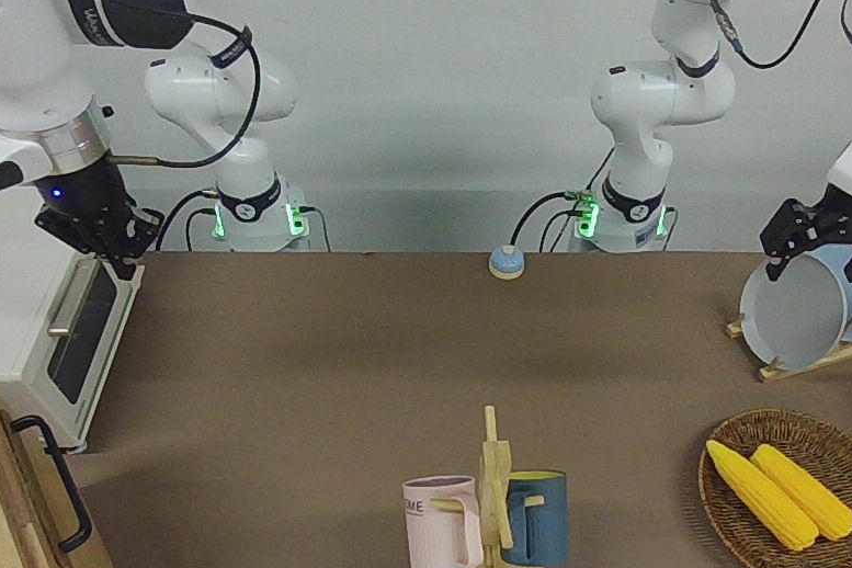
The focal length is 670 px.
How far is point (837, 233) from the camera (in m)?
0.689
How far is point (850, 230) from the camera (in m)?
0.698
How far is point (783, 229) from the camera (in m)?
0.699
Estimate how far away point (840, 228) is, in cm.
68.7
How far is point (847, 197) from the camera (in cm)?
65.2
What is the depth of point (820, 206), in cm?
68.7
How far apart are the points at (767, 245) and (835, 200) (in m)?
0.079
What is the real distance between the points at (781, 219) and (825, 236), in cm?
4.7
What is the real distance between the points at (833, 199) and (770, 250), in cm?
7.7
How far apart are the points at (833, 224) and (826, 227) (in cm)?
0.7
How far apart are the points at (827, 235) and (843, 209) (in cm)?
4.0
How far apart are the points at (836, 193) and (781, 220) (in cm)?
5.7
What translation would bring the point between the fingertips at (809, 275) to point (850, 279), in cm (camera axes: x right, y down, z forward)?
4.3, 0.5, -0.7
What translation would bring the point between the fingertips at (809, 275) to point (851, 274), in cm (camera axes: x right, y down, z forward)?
4.4, 0.0, -0.7
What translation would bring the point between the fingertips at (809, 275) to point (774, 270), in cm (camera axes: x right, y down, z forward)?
-5.0, -0.3, -1.9
